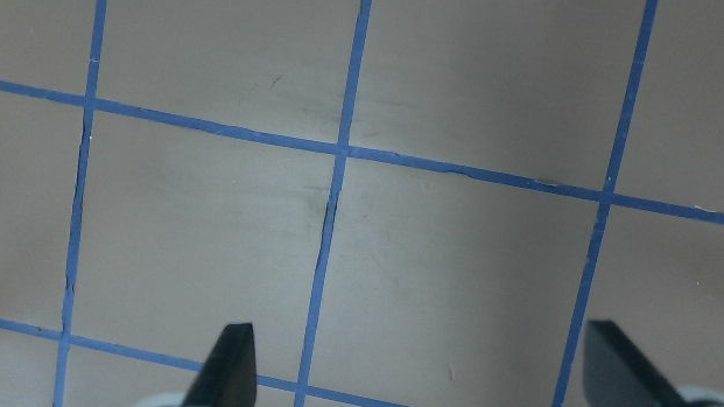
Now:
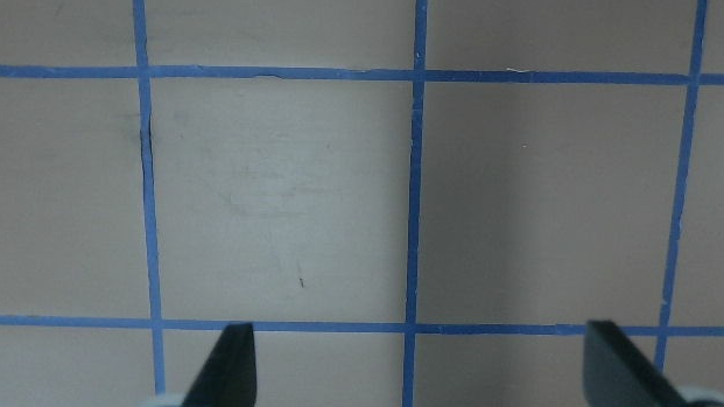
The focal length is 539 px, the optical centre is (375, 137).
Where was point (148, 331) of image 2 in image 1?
[291, 394]
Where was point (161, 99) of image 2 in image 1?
[353, 178]
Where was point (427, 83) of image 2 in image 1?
[613, 206]
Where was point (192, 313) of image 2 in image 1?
[338, 384]
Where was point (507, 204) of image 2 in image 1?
[670, 336]
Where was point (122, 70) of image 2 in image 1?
[323, 145]
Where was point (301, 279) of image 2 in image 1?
[450, 371]
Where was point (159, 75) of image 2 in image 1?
[356, 155]
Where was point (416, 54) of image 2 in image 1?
[608, 177]
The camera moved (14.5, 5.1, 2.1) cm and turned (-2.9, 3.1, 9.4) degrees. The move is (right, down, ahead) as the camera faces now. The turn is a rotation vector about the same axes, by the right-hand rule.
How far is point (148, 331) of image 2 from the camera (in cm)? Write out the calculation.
Match in image 1: (291, 394)
Lens distortion: small
With the camera's turn undone = (291, 394) rotated by (2.9, -3.1, -9.4) degrees = (304, 376)
Parallax in x = 304 − 148 = 156 px
Pixels from centre = 304 − 375 = -71 px
Depth = (focal length × move right − pixels from centre × move ahead) ÷ parallax = (539 × 14.5 − (-71) × 2.1) ÷ 156 = (7815.5 − (-149.1)) ÷ 156 = 7964.6 ÷ 156 = 51.1 cm
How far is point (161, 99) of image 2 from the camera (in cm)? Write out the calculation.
Match in image 1: (353, 178)
Lens distortion: small
With the camera's turn undone = (353, 178) rotated by (2.9, -3.1, -9.4) degrees = (329, 156)
Parallax in x = 329 − 161 = 168 px
Pixels from centre = 329 − 375 = -46 px
Depth = (focal length × move right − pixels from centre × move ahead) ÷ parallax = (539 × 14.5 − (-46) × 2.1) ÷ 168 = (7815.5 − (-96.6)) ÷ 168 = 7912.1 ÷ 168 = 47.1 cm
